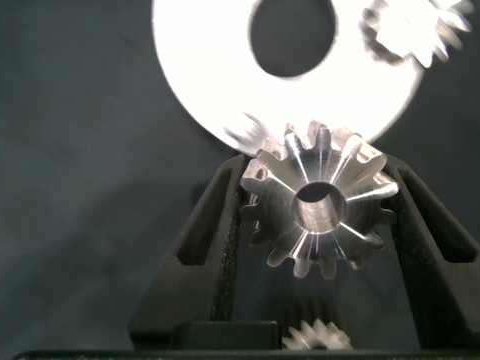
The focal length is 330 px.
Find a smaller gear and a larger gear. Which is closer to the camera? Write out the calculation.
Smaller gear: pixel (319, 208), depth ≈ 11.1 cm
Larger gear: pixel (313, 335), depth ≈ 18.6 cm
Depths: 11.1 < 18.6
Closer to the camera: smaller gear
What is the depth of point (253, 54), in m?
0.173
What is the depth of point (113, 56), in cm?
17.5
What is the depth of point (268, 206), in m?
0.100
